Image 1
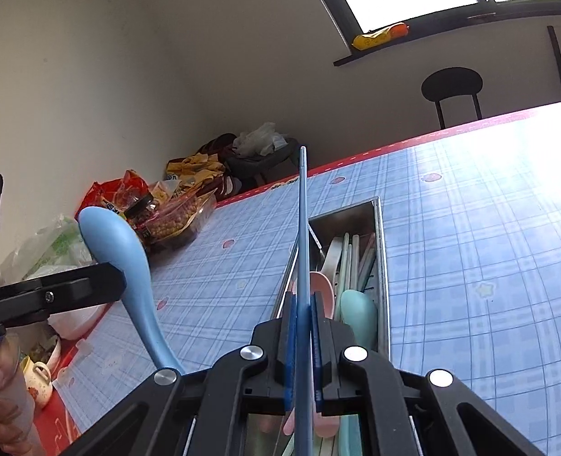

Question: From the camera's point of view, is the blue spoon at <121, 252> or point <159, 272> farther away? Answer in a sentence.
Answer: As for point <159, 272> and the blue spoon at <121, 252>, the farther away is point <159, 272>.

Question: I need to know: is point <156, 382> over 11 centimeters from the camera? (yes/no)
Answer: No

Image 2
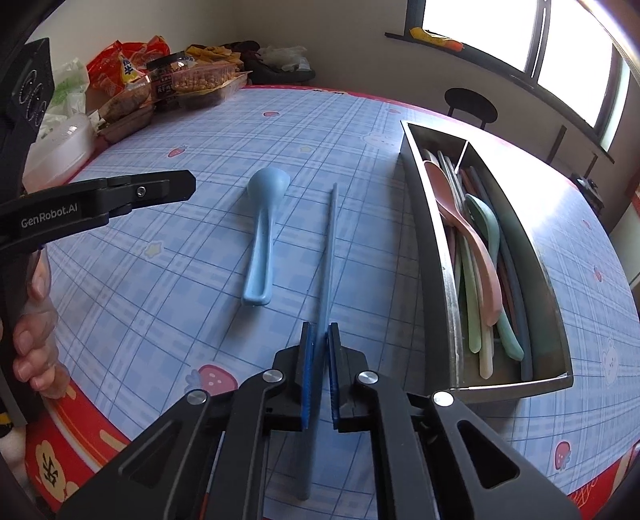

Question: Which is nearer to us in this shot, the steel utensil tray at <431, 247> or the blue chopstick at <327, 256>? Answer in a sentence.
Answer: Looking at the steel utensil tray at <431, 247> and the blue chopstick at <327, 256>, the camera sits closer to the steel utensil tray.

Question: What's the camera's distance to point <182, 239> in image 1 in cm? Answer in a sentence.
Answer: Measured from the camera, point <182, 239> in image 1 is 60.4 centimeters away.

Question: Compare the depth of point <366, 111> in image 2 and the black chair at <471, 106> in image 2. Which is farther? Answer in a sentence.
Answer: Ranking point <366, 111> in image 2 and the black chair at <471, 106> in image 2 by depth, the farther comes out as the black chair at <471, 106> in image 2.

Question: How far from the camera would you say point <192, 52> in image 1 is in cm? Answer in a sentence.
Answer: Point <192, 52> in image 1 is at a depth of 121.7 centimeters.

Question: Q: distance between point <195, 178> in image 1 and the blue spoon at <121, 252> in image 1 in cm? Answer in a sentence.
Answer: The distance separating point <195, 178> in image 1 and the blue spoon at <121, 252> in image 1 is roughly 101.0 centimeters.

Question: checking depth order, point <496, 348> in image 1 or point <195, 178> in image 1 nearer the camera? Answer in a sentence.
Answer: Of point <496, 348> in image 1 and point <195, 178> in image 1, the camera is closer to point <496, 348> in image 1.

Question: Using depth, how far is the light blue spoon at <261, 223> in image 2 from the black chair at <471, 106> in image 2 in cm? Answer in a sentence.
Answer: distance from the light blue spoon at <261, 223> in image 2 to the black chair at <471, 106> in image 2 is roughly 109.0 centimeters

